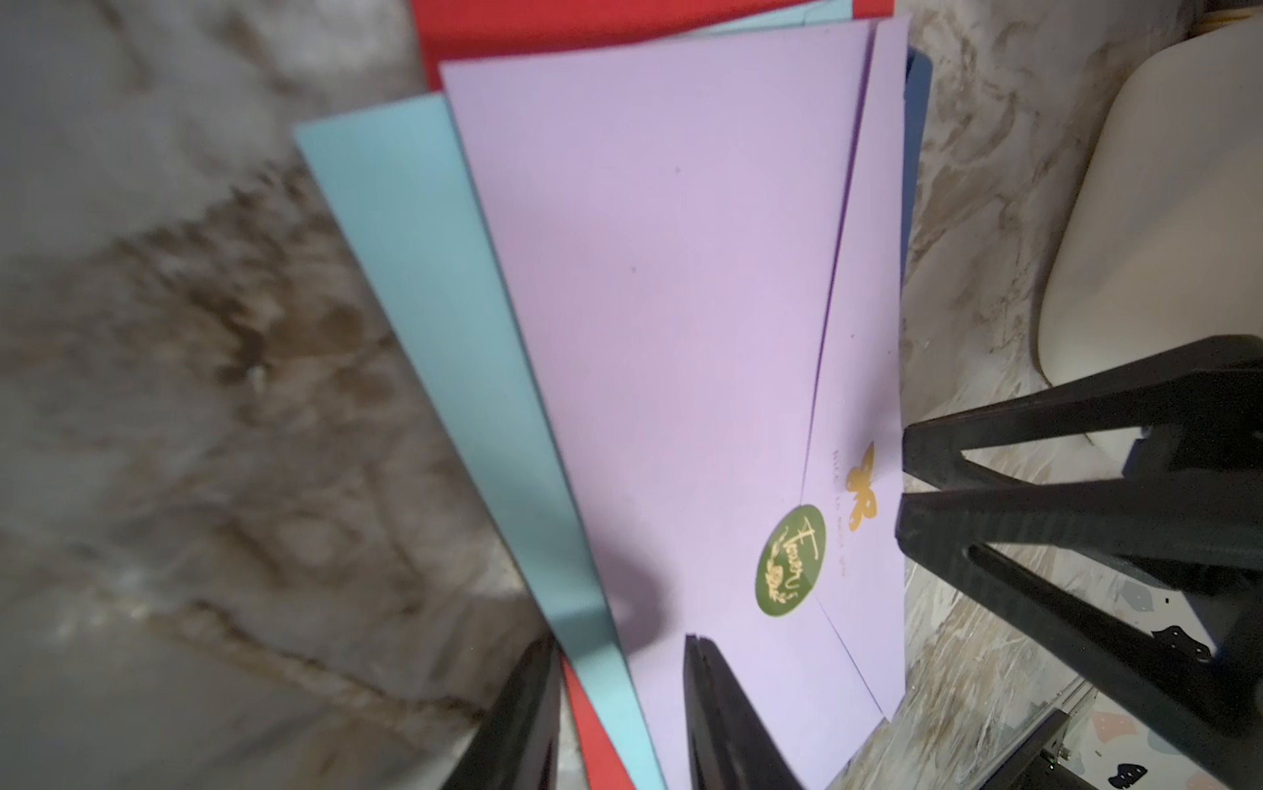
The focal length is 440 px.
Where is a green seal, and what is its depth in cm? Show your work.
Pixel: (791, 561)
Edge pixels: (768, 614), (815, 507)
Size in the image = √((815 - 768)² + (614 - 507)²) = 117 px
Physical size ≈ 3.2 cm
Distance = focal length · physical size / size in the image = 440 · 3.2 / 117 = 12.0 cm
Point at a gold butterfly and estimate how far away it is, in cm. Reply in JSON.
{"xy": [862, 475], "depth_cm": 13.9}
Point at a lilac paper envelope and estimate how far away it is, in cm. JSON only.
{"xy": [660, 162], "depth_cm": 7.9}
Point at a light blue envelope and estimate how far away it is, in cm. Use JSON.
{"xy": [383, 155], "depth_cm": 6.2}
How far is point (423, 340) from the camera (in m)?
0.070
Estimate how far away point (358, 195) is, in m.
0.062
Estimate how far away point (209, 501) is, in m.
0.061
